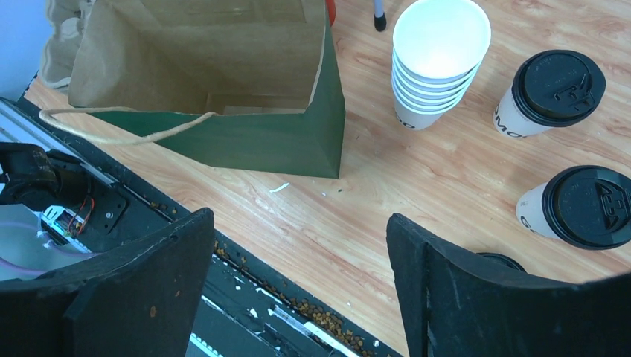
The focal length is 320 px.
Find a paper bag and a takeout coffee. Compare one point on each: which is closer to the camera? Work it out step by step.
Paper bag: at (178, 59), depth: about 39.2 cm
Takeout coffee: at (551, 100), depth: about 35.0 cm
Comparison: 35.0 < 39.2
Closer: takeout coffee
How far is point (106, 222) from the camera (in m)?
0.545
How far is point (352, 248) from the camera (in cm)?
47.5
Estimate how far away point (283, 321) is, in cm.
47.6
